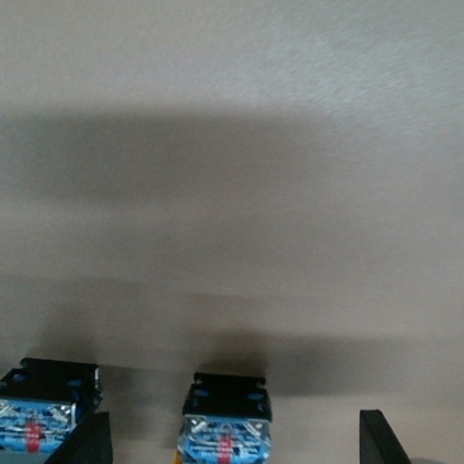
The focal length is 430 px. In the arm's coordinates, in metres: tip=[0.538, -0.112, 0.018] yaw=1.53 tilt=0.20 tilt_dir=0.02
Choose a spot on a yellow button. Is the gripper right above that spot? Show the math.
Yellow button: at (225, 443)
Spot straight below the gripper: (235, 410)
Offset right in the picture ≈ -0.005 m
Offset up in the picture ≈ -0.011 m
Picture right, in the arm's axes = (cos(yaw), sin(yaw)) = (cos(1.53), sin(1.53)) = (0.041, 0.999)
Picture up, in the arm's axes = (-sin(yaw), cos(yaw)) = (-0.999, 0.041)
Move = offset right * picture right + offset up * picture up = -0.005 * (0.041, 0.999) + (-0.011) * (-0.999, 0.041) = (0.011, -0.005) m
New position = tip + move = (0.538, -0.112) + (0.011, -0.005) = (0.549, -0.117) m
Length of the move = sqrt(0.011^2 + (-0.005)^2) = 0.012 m
Lined up (within 0.02 m)? 0.012 < 0.02, so yes
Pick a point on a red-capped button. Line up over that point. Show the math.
Red-capped button: at (34, 420)
Spot straight below the gripper: (235, 410)
Offset right in the picture ≈ -0.080 m
Offset up in the picture ≈ -0.002 m
Picture right, in the arm's axes = (cos(yaw), sin(yaw)) = (cos(1.53), sin(1.53)) = (0.041, 0.999)
Picture up, in the arm's axes = (-sin(yaw), cos(yaw)) = (-0.999, 0.041)
Move = offset right * picture right + offset up * picture up = -0.080 * (0.041, 0.999) + (-0.002) * (-0.999, 0.041) = (-0.001, -0.080) m
New position = tip + move = (0.538, -0.112) + (-0.001, -0.080) = (0.537, -0.192) m
Length of the move = sqrt((-0.001)^2 + (-0.080)^2) = 0.080 m
Lined up to begin with (within 0.02 m)? 0.080 >= 0.02, so no
